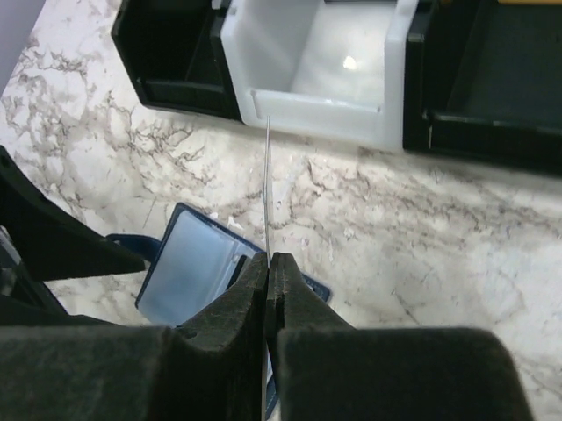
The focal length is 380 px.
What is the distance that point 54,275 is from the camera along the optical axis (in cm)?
26.7

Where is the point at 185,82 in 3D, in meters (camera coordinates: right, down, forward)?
(-0.075, -0.101, 0.303)

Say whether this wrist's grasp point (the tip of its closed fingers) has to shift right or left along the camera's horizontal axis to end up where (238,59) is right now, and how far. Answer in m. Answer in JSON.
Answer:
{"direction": "left", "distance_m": 0.025}

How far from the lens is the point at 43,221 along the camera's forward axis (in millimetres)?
240

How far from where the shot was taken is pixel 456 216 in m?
0.227

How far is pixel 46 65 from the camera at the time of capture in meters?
0.517

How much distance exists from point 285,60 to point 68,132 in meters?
0.309

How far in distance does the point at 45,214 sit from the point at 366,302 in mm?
209

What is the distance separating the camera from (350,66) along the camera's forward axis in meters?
0.283

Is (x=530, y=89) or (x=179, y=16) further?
(x=179, y=16)

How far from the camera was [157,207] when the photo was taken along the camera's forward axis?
35.7cm

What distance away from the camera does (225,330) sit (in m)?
0.075

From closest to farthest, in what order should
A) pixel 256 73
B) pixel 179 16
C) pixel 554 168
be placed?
pixel 554 168
pixel 256 73
pixel 179 16

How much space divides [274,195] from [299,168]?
2.8 cm

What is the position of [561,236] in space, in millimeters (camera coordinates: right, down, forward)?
(151, 14, 199)

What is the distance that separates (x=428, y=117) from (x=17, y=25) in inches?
25.24

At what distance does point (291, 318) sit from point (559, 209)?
7.61 inches

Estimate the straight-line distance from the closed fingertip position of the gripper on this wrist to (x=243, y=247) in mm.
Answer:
146

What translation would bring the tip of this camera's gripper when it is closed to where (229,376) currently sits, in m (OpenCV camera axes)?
(-0.004, 0.002, -0.101)

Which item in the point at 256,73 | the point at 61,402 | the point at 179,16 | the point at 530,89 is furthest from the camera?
the point at 179,16

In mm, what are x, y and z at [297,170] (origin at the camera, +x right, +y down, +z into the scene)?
(12, -30, 289)

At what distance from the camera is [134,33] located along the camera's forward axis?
0.312m

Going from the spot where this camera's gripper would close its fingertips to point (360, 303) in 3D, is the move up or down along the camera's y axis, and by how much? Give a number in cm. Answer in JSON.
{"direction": "down", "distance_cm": 4.1}

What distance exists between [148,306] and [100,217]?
5.01 inches

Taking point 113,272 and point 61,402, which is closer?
point 61,402

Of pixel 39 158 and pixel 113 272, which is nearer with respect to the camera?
pixel 113 272

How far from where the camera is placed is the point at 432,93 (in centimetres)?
20.5
